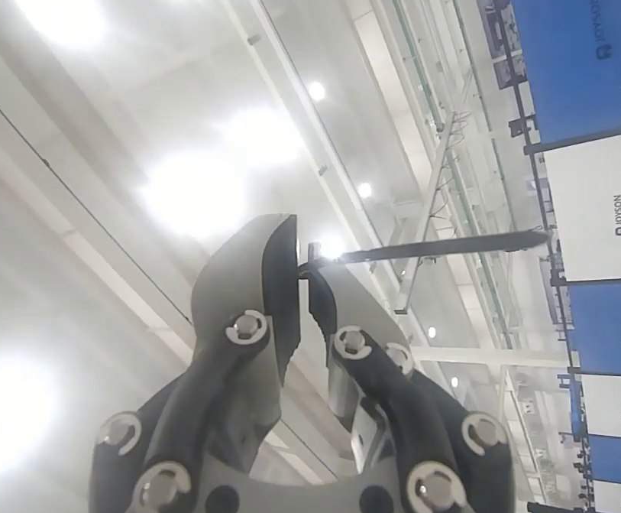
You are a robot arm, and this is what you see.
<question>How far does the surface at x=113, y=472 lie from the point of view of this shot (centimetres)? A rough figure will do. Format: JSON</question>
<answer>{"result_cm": 7}</answer>
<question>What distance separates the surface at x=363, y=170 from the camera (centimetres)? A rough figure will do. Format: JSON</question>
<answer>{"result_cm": 544}</answer>
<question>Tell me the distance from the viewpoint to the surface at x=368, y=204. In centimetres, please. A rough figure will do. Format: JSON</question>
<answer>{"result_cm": 562}</answer>
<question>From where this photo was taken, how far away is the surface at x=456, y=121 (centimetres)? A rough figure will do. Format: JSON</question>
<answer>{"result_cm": 531}</answer>
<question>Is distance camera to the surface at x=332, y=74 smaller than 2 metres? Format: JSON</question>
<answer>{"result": false}</answer>
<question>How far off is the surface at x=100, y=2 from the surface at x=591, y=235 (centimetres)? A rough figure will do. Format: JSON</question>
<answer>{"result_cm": 526}</answer>
